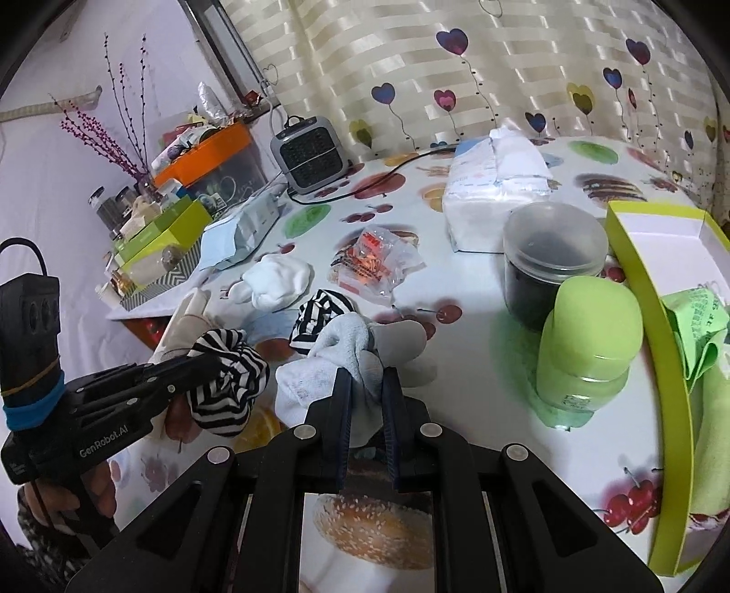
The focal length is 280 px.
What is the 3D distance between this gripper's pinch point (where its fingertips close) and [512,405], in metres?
0.087

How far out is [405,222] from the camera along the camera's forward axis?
0.991 feet

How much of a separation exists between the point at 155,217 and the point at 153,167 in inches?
7.06

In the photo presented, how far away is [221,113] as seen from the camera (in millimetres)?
553

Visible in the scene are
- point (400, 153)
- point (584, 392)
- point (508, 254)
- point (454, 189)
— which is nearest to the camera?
point (584, 392)

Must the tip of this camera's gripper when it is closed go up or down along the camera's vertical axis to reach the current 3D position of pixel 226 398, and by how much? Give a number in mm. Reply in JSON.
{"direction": "down", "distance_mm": 25}

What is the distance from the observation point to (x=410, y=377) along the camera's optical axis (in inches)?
6.97

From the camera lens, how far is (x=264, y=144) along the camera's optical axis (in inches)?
25.88

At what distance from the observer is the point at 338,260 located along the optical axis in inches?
11.69

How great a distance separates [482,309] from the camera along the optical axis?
0.623 ft

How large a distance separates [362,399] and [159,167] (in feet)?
2.627

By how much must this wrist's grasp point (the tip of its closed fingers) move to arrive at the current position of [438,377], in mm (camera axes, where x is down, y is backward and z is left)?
(8, -40, -46)

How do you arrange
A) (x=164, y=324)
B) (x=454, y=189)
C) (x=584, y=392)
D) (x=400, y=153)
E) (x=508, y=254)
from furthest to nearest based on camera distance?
(x=164, y=324)
(x=400, y=153)
(x=454, y=189)
(x=508, y=254)
(x=584, y=392)

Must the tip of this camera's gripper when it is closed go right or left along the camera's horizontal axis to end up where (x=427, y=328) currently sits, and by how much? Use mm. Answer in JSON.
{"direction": "right", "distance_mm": 45}

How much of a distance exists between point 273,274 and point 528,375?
0.736ft

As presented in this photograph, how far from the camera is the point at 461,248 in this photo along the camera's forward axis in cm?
23.0

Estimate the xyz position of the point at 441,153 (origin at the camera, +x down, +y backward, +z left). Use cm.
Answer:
(-26.3, -42.2, -13.6)

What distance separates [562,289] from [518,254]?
36 millimetres

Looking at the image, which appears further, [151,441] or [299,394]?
[151,441]

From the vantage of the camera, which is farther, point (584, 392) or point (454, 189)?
point (454, 189)

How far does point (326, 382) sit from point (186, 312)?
0.289 m

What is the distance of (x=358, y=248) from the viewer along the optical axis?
0.244 m

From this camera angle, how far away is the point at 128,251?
50.8 centimetres

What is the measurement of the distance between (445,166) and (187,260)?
507 millimetres

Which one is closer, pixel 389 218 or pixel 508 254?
pixel 508 254

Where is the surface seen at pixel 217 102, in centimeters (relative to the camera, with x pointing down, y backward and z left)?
(-55.7, -54.0, 39.7)

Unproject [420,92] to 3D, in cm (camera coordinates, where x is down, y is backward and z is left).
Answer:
(-41.6, -42.3, -11.2)
